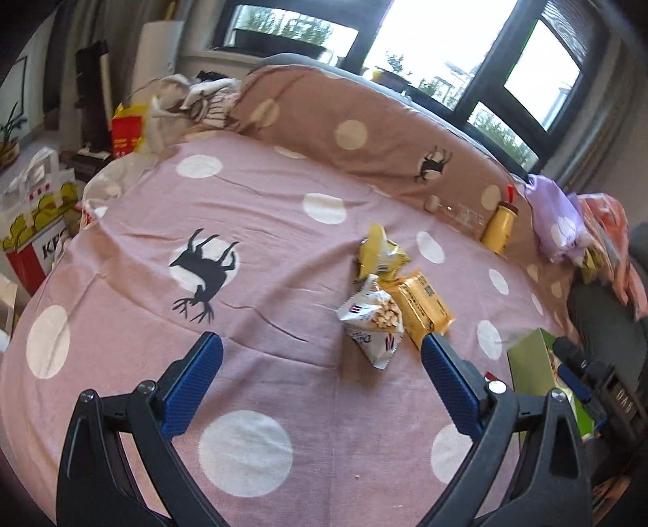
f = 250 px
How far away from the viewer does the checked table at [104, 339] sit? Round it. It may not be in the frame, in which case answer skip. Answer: skip
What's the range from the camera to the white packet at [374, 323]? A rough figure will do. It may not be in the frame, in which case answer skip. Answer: 204mm
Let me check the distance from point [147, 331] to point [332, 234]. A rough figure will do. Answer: 241mm
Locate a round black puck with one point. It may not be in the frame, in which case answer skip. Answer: skip
